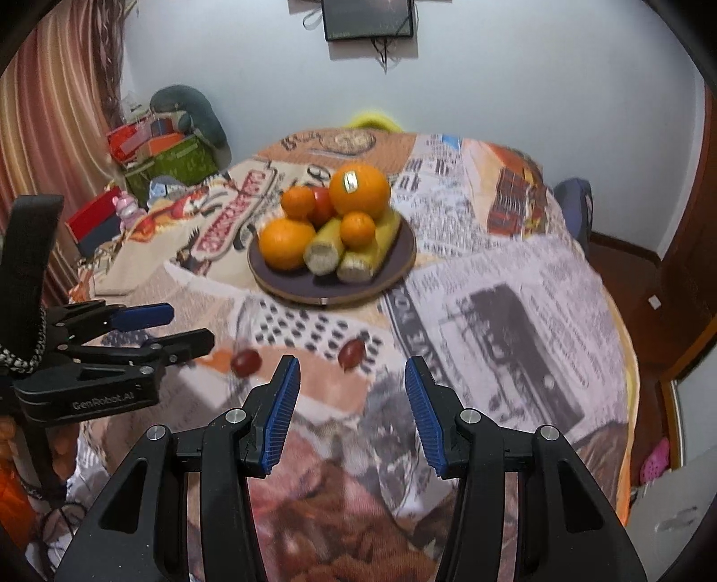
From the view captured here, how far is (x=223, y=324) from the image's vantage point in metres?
0.257

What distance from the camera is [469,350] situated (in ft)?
0.745

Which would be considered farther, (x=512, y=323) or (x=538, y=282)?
(x=538, y=282)

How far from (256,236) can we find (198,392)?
19.6cm

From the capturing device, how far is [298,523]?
13.5 centimetres

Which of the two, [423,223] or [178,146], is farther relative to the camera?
[178,146]

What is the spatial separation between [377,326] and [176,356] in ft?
0.558

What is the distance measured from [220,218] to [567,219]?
135.3 cm

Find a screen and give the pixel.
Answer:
(369, 17)

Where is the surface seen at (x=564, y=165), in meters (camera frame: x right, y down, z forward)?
(1.096, -0.672, 0.982)

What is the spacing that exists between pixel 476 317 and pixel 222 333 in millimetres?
246

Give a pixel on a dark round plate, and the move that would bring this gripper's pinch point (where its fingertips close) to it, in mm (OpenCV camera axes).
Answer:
[398, 264], offset (49, -70, 152)

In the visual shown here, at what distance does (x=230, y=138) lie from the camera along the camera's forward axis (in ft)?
4.407

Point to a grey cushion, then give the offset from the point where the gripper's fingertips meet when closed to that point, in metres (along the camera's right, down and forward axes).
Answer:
(192, 110), offset (-0.882, -1.075, 0.967)

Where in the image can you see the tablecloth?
(493, 291)

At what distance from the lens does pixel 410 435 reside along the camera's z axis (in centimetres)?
18.5

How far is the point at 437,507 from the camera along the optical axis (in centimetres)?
14.5

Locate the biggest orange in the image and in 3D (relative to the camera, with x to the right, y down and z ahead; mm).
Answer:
[359,189], at (9, -104, 255)

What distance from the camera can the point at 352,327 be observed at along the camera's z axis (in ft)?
0.821

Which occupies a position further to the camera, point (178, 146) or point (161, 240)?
point (178, 146)

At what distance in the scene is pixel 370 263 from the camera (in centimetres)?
26.2

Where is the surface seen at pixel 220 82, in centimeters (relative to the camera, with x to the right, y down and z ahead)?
(-72.9, -120.5, 107.5)
